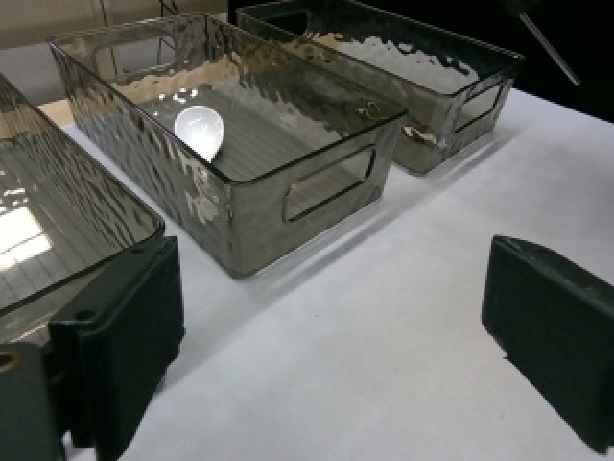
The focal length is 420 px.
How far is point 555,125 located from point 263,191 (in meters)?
0.400

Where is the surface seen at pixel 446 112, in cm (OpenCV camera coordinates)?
(10.9, -9.3, 32.8)

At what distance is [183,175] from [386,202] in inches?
6.52

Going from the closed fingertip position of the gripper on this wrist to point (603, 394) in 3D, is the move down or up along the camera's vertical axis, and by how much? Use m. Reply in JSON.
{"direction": "down", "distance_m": 0.020}

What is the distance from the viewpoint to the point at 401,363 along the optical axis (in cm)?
23.1

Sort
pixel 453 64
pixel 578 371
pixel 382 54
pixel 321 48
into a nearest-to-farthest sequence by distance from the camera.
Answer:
pixel 578 371 < pixel 321 48 < pixel 453 64 < pixel 382 54

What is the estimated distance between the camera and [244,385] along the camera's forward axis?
21.4cm

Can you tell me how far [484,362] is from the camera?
237 millimetres

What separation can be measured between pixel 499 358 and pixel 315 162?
0.508 ft

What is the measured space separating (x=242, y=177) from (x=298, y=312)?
0.138 meters

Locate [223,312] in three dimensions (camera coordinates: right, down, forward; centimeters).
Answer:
(-5.0, 4.8, 24.6)

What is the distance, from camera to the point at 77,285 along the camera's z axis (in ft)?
0.524

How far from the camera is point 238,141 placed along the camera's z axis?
0.385 metres

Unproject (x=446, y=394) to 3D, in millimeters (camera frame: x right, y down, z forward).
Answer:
(73, 87, 220)

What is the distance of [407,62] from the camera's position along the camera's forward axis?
1.606ft

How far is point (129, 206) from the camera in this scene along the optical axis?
0.663ft

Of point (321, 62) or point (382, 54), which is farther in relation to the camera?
point (382, 54)

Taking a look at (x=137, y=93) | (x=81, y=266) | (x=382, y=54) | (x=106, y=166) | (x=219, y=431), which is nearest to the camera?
(x=219, y=431)

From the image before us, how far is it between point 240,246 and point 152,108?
247mm

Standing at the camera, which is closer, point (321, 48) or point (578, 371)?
point (578, 371)

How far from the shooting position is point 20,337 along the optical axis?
0.154 meters

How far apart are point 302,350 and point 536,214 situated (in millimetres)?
237

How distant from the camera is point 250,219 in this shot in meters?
0.234

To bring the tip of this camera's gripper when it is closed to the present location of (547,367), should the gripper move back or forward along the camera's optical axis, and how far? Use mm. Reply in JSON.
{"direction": "back", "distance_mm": 34}

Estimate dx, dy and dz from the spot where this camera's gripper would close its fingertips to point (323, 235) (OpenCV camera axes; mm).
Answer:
(4, -4, 189)

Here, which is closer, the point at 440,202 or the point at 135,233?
the point at 135,233

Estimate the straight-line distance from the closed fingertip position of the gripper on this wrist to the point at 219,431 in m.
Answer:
0.130
